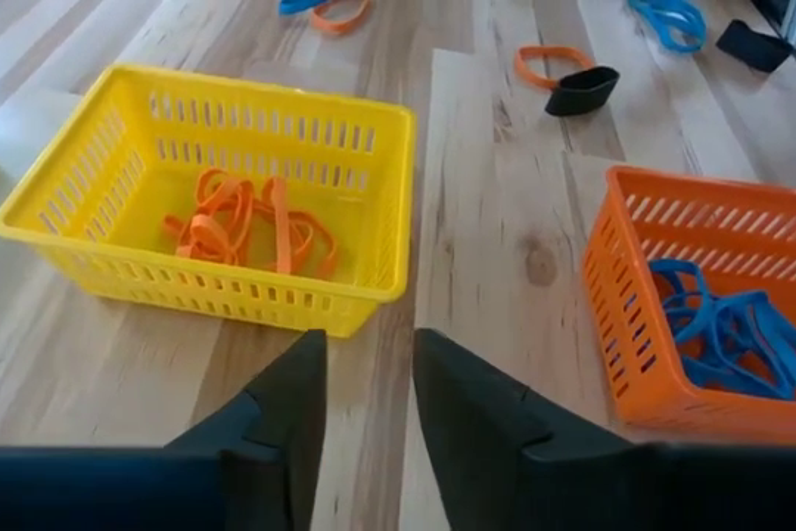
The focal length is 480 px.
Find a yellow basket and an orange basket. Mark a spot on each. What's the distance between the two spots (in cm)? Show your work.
Yellow basket: pixel (162, 124), depth ≈ 25.0 cm
Orange basket: pixel (717, 223), depth ≈ 23.1 cm
Difference in the image plane ≈ 28.2 cm
Depth difference = 25.0 - 23.1 = 1.9 cm
Total distance = √(difference in the image plane² + depth difference²) = √(28.2² + 1.9²) = 28.3 cm
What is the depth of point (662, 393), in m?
0.170
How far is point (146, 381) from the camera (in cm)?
20.0
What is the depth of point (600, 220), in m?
0.229
